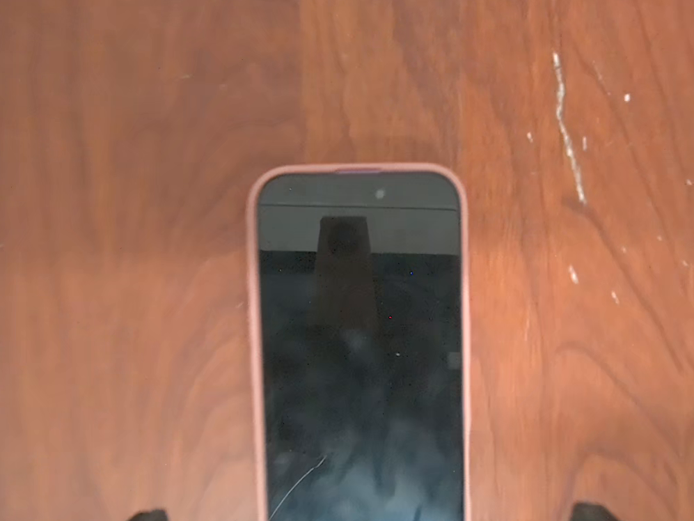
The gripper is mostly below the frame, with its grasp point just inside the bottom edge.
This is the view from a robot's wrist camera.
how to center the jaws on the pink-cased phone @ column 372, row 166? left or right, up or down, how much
left: 0.0 in, up: 1.6 in
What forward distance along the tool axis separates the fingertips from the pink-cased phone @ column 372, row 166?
3.8 in
